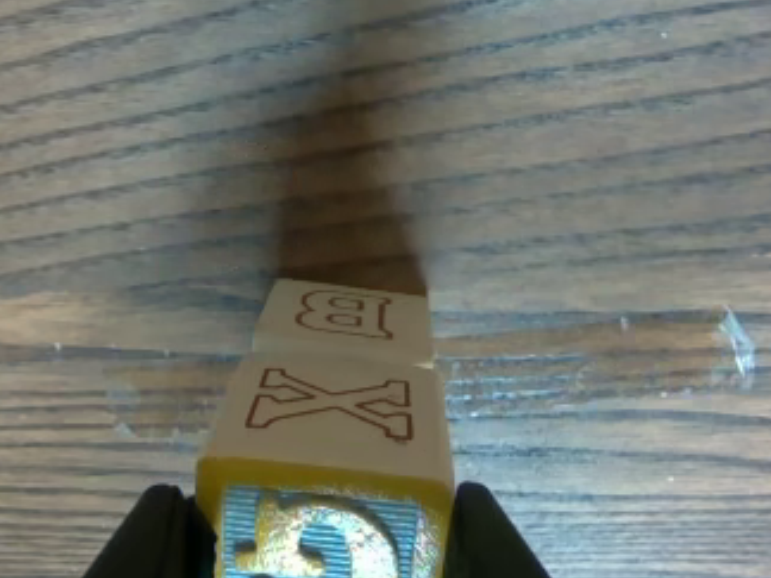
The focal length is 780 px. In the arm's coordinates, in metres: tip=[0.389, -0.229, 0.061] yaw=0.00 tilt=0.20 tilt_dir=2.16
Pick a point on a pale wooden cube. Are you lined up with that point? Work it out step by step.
Pale wooden cube: pixel (322, 317)
Where the gripper would land: (287, 532)
Error right in the image ~ 0.000 m
Error up in the image ~ 0.010 m
Image right, in the arm's axes = (cos(yaw), sin(yaw)) = (cos(0.00), sin(0.00)) = (1.000, 0.000)
Image up, in the arm's axes = (-sin(yaw), cos(yaw)) = (0.000, 1.000)
Move = error right * image right + error up * image up = 0.000 * (1.000, 0.000) + 0.010 * (0.000, 1.000) = (0.000, 0.010) m
Goal = tip + move = (0.389, -0.229) + (0.000, 0.010) = (0.389, -0.219) m
Length of the move = sqrt(0.000**2 + 0.010**2) = 0.010 m
Lined up (within 0.02 m)? 0.010 < 0.02, so yes
